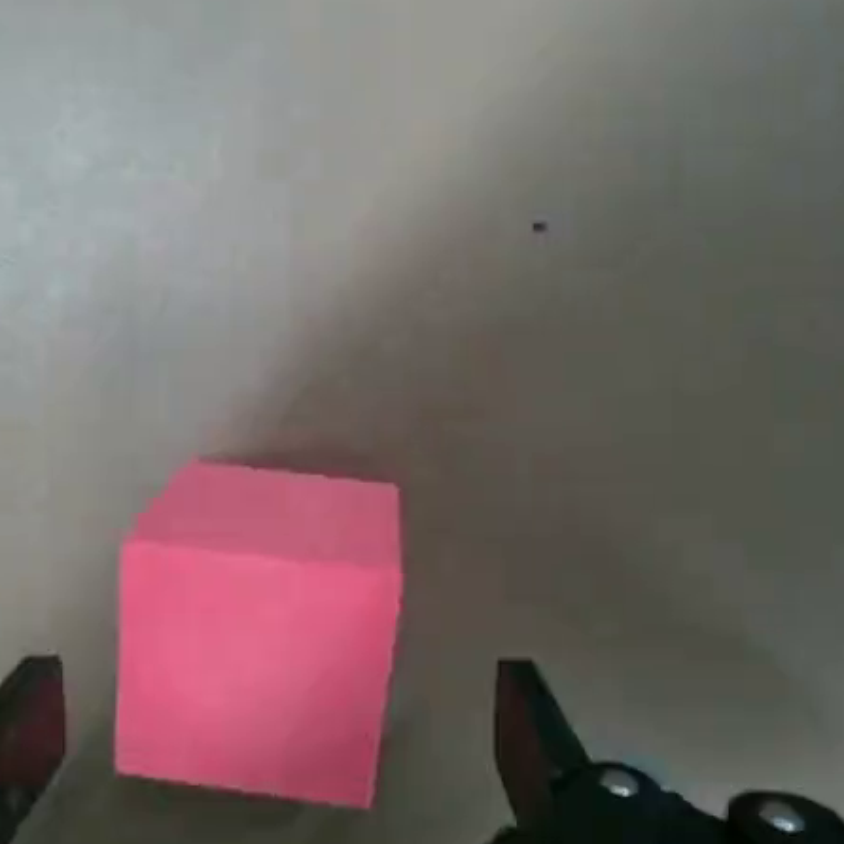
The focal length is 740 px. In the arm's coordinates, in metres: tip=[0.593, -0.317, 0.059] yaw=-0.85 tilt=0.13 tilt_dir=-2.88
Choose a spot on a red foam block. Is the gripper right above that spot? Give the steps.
Red foam block: at (252, 640)
Spot straight below the gripper: (284, 670)
Gap right in the image ~ -0.006 m
Gap up in the image ~ 0.012 m
Image right, in the arm's axes = (cos(yaw), sin(yaw)) = (cos(-0.85), sin(-0.85)) = (0.660, -0.751)
Image up, in the arm's axes = (-sin(yaw), cos(yaw)) = (0.751, 0.660)
Move = gap right * image right + gap up * image up = -0.006 * (0.660, -0.751) + 0.012 * (0.751, 0.660) = (0.005, 0.012) m
New position = tip + move = (0.593, -0.317) + (0.005, 0.012) = (0.598, -0.305) m
Distance to move = sqrt(0.005**2 + 0.012**2) = 0.013 m
Lined up (within 0.02 m)? 0.013 < 0.02, so yes
